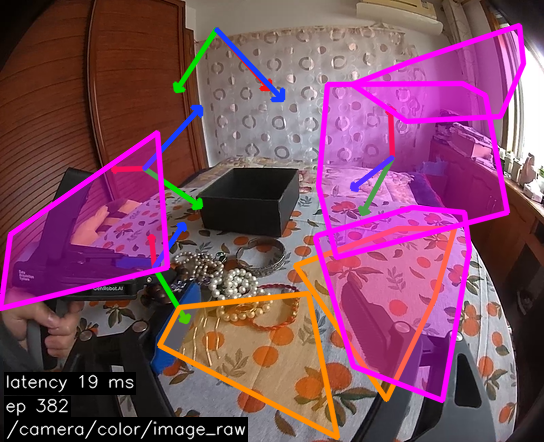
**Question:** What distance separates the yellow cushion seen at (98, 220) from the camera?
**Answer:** around 0.480 m

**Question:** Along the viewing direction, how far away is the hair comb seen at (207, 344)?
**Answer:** around 0.158 m

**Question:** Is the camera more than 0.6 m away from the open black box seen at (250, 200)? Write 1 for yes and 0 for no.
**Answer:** 0

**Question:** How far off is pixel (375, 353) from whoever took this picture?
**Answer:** around 0.066 m

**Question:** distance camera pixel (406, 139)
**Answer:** around 1.616 m

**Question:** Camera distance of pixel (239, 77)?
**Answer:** around 1.746 m

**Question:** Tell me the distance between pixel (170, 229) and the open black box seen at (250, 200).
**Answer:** around 0.165 m

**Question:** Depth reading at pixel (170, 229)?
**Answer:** around 0.331 m

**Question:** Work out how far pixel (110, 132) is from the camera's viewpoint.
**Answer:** around 0.663 m

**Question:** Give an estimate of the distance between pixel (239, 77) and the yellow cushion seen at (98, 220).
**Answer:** around 2.021 m

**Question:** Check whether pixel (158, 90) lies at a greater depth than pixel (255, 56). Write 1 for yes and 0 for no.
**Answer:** 0

